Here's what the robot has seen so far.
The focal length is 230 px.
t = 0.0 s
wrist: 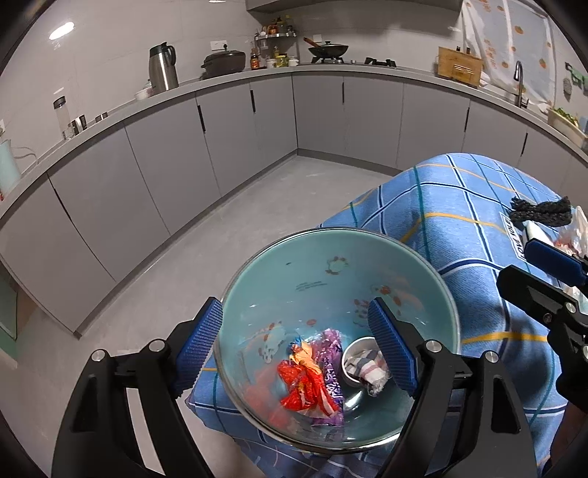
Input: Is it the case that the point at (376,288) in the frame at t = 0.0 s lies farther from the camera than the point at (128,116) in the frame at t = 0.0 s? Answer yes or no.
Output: No.
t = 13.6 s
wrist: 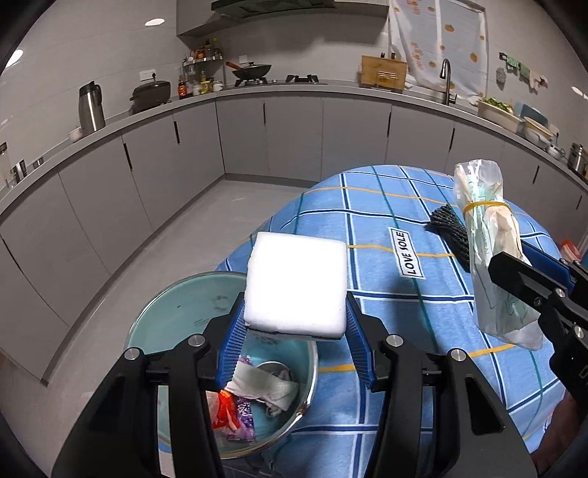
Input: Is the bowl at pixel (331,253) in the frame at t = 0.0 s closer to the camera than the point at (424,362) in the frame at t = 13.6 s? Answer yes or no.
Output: No.
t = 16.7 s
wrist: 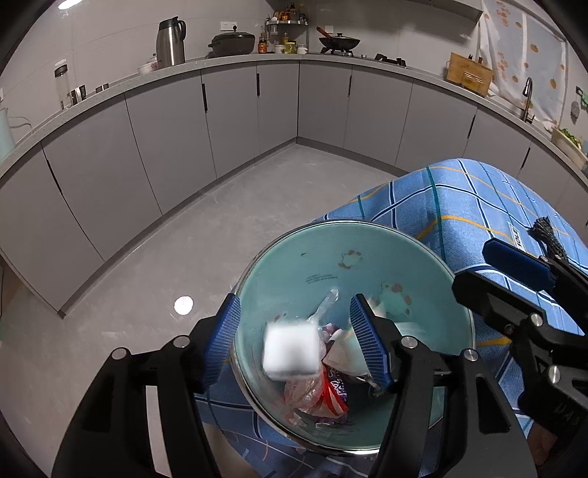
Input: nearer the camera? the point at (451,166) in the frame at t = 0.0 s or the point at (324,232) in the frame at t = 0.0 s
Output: The point at (324,232) in the frame at t = 0.0 s.
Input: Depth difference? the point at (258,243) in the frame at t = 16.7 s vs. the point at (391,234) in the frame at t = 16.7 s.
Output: 804 millimetres.
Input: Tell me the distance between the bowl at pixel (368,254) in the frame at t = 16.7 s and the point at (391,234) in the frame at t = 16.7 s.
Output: 42 millimetres.
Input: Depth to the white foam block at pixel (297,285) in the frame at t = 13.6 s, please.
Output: 113 millimetres.
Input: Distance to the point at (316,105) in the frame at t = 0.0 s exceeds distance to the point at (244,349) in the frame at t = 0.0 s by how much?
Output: 1231 millimetres.
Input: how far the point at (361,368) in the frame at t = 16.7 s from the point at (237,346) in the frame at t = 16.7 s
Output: 175 millimetres.
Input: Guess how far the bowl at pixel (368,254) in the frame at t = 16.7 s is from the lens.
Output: 262 millimetres.
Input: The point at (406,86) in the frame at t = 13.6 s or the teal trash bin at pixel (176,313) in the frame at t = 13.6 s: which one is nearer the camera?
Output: The teal trash bin at pixel (176,313) in the frame at t = 13.6 s.
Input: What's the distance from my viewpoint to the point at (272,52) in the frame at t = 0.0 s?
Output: 1592 millimetres.
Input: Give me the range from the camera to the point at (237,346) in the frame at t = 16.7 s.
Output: 147 millimetres.
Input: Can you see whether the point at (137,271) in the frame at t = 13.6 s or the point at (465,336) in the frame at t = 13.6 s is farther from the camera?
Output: The point at (137,271) in the frame at t = 13.6 s.
